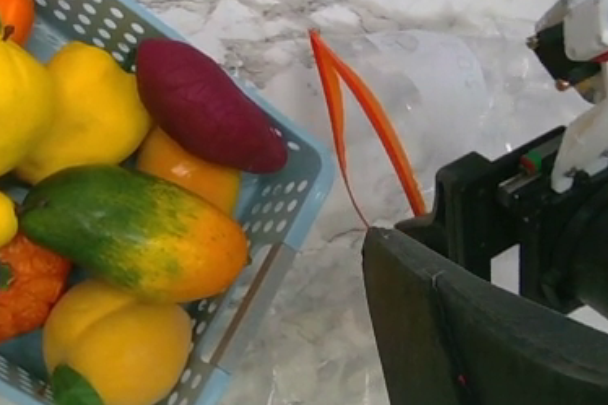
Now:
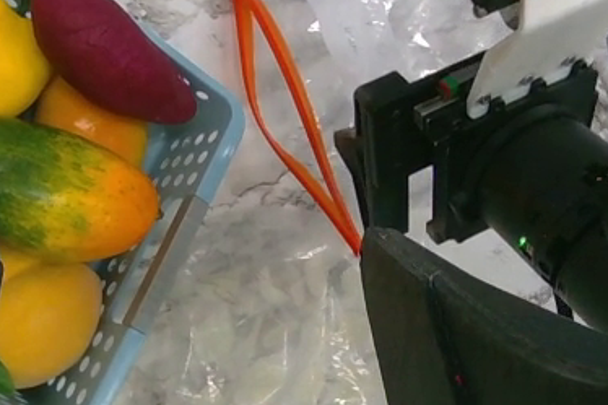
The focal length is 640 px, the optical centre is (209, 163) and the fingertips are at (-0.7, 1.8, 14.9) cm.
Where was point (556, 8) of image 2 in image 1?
out of view
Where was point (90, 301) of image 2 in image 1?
[180, 339]
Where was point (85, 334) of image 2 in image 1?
[174, 370]
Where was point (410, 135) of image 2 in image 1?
[496, 214]
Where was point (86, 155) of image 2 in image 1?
[181, 203]
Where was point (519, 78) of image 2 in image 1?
[601, 150]
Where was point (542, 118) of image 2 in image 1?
out of view
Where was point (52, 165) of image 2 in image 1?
[150, 211]
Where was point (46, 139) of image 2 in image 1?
[145, 186]
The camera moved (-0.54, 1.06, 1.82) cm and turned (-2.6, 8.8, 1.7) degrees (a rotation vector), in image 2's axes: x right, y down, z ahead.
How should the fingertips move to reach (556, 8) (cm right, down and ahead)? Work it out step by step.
In image 1: out of view, so can't triangulate
Depth ~ 21.7 cm
Right of the camera = (x - centre x) * depth / focal length = (556 - 209) * 21.7 / 640 = 11.8 cm
Down from the camera = (y - centre y) * depth / focal length = (8 - 163) * 21.7 / 640 = -5.3 cm
Offset = (right, down, depth) - fingertips = (11.8, -5.3, 21.7) - (-0.7, 1.8, 14.9) = (12.5, -7.1, 6.8) cm
Is that point where the fingertips would close? no
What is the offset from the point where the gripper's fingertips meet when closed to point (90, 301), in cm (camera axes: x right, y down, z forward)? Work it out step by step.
In image 1: (180, 339)
Lens distortion: small
Without the rotation = (180, 339) rotated by (2.6, -8.8, -1.7) degrees = (86, 313)
Parallax in y = 313 - 301 = 12 px
Pixels from centre = 313 - 163 = 150 px
Depth = (focal length * move down - pixels from centre * move ahead) / parallax = (640 * 1.06 - 150 * 1.82) / 12 = (678.4 - 273) / 12 = 405.4 / 12 = 33.8 cm
Right of the camera = (x - centre x) * depth / focal length = (90 - 209) * 33.8 / 640 = -6.3 cm
Down from the camera = (y - centre y) * depth / focal length = (301 - 163) * 33.8 / 640 = 7.3 cm
Offset = (right, down, depth) - fingertips = (-6.3, 7.3, 33.8) - (-0.7, 1.8, 14.9) = (-5.6, 5.5, 18.9) cm
Is that point where the fingertips would close? no
